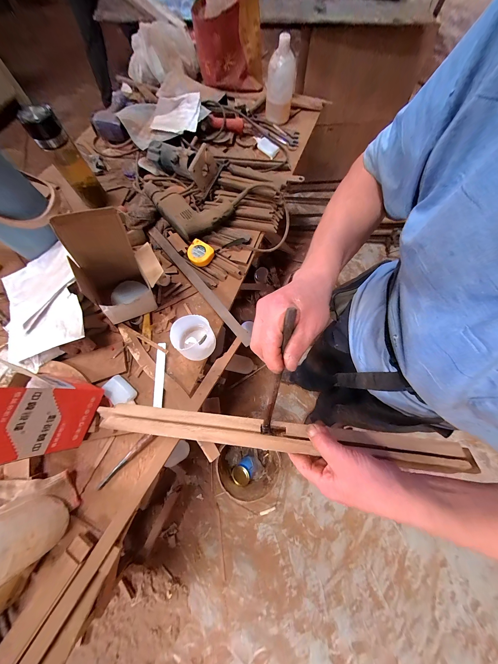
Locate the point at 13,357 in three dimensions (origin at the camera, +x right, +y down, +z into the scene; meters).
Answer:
(-0.533, 0.057, 0.481)

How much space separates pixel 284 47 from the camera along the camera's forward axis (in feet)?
2.248

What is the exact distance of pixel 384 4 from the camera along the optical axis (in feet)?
3.435

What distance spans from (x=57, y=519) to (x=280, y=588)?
3.513 feet

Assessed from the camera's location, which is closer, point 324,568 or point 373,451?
point 373,451

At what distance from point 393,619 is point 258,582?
0.575 meters

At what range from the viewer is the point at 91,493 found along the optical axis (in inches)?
17.43

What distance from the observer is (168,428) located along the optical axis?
0.967ft

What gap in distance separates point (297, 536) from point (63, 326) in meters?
1.267

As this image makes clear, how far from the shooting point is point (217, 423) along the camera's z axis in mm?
294

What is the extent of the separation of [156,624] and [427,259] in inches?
61.52

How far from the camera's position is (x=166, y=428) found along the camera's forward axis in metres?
0.296

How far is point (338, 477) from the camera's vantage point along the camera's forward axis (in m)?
0.242

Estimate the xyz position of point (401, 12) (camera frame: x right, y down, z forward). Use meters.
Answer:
(0.783, -1.636, 1.087)

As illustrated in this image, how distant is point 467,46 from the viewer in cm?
17.7

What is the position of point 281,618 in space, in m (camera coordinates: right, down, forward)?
(0.137, 1.212, 0.895)

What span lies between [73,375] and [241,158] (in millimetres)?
860

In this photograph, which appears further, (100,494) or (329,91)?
(329,91)

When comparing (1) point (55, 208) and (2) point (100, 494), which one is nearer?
(2) point (100, 494)

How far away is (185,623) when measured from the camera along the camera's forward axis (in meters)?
0.888

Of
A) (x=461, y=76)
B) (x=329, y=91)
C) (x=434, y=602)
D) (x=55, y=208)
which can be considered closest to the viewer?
(x=461, y=76)

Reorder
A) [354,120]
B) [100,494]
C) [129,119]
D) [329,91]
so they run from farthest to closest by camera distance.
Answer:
[354,120], [329,91], [129,119], [100,494]

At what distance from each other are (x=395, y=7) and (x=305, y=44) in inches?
19.65
